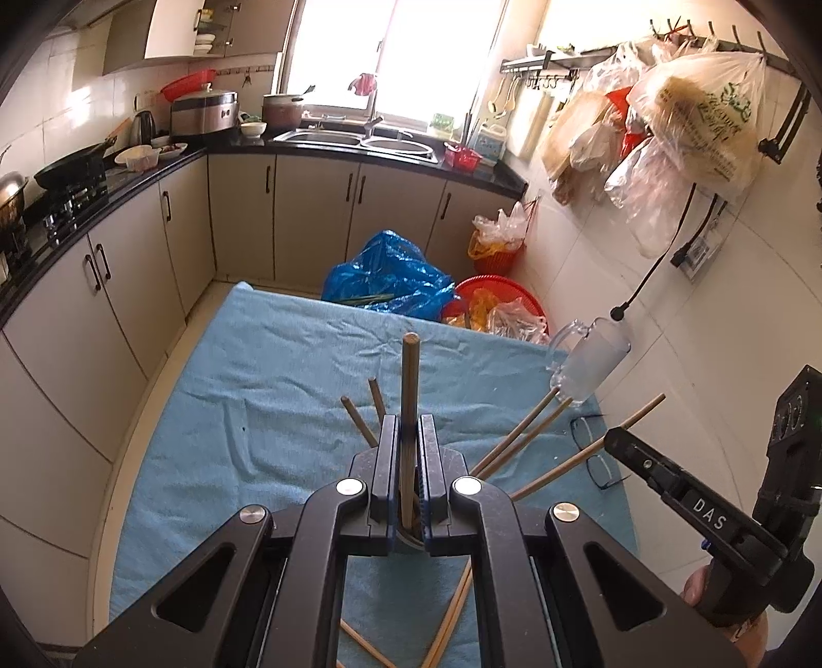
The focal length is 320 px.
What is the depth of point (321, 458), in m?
0.35
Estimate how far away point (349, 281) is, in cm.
79.0
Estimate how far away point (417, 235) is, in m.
1.38
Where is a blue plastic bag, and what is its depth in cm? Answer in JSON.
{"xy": [389, 277], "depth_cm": 85.3}
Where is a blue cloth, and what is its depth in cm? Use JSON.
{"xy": [255, 425], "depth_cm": 35.2}
